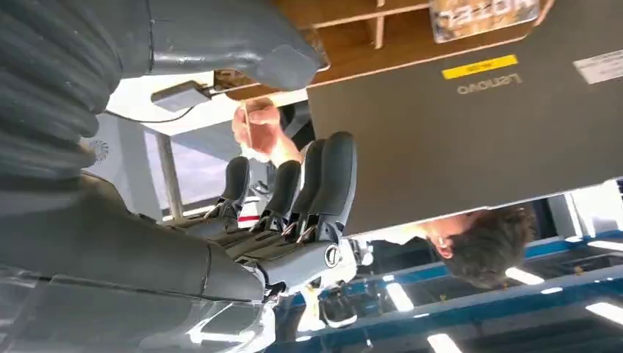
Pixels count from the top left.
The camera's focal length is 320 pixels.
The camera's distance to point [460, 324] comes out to 3.53 meters.
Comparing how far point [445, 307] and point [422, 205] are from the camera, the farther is point [445, 307].
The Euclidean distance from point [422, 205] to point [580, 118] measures 0.16 meters.
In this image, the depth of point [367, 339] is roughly 3.48 meters.
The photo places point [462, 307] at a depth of 3.48 meters.
